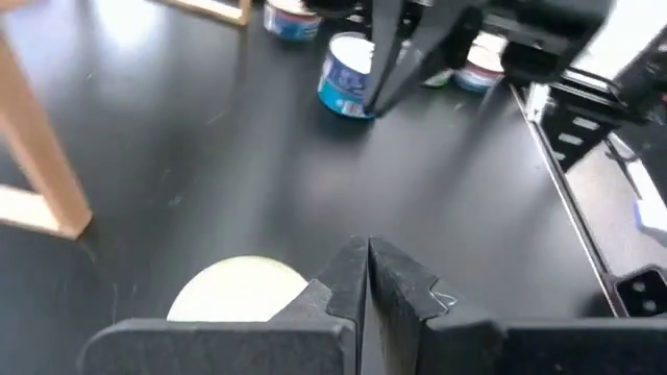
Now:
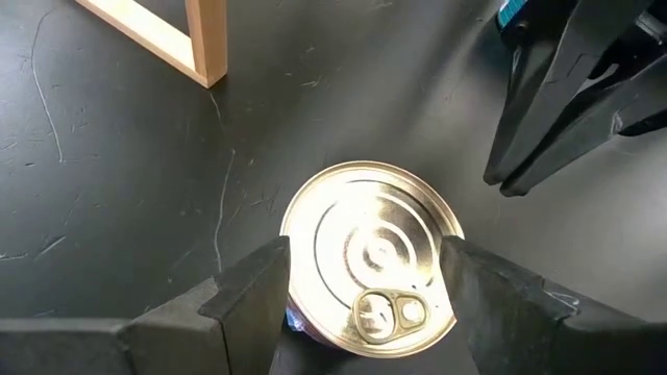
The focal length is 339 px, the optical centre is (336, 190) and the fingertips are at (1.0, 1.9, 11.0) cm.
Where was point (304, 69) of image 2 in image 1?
[167, 189]
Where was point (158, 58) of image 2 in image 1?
[17, 228]
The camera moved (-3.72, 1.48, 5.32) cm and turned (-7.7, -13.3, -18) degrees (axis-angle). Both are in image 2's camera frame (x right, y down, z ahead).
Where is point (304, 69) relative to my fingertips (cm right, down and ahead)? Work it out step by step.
Match in image 1: (167, 189)
Lens distortion: small
Corrected for the turn = (167, 189) rotated by (7.7, 13.3, 18) degrees = (268, 108)
Shift in y = 108 - 69 = 39 px
Pixels from centre = 108 - 190 = -82 px
Depth = (focal length · move down - pixels from centre · move ahead) / shift = (339 · 1.48 - (-82) · 5.32) / 39 = (501.72 - (-436.24)) / 39 = 937.96 / 39 = 24.1 cm
Right of the camera = (x - centre x) · depth / focal length = (304 - 336) · 24.1 / 339 = -2.3 cm
Down from the camera = (y - centre y) · depth / focal length = (69 - 190) · 24.1 / 339 = -8.6 cm
From the fingertips = (right, down, depth) - fingertips = (-2.3, -8.6, 24.1) - (1.0, 1.9, 11.0) = (-3.3, -10.5, 13.1) cm
Between the fingers? no
